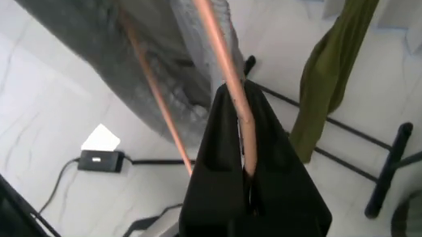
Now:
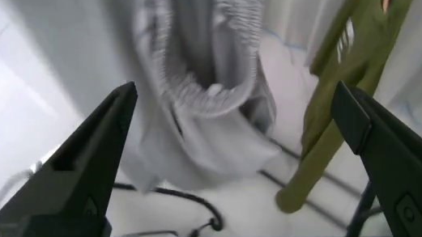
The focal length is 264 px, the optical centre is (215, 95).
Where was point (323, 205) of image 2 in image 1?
[351, 158]
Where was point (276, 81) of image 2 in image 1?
[294, 39]
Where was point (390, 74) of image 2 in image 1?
[418, 16]
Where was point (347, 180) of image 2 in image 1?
[375, 132]
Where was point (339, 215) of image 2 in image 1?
[368, 167]
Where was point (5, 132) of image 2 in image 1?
[48, 124]
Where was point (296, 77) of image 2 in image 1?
[315, 32]
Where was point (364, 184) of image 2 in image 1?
[392, 134]
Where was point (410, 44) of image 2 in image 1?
out of view
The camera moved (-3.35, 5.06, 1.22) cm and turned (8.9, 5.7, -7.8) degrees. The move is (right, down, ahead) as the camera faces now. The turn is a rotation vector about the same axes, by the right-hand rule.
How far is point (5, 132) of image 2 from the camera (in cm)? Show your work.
Match in image 1: (48, 124)
Lens distortion: too large to triangulate
Depth ≈ 123.1 cm
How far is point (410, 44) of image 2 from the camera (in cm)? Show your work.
Match in image 1: out of view, so can't triangulate
Depth ≈ 103.0 cm
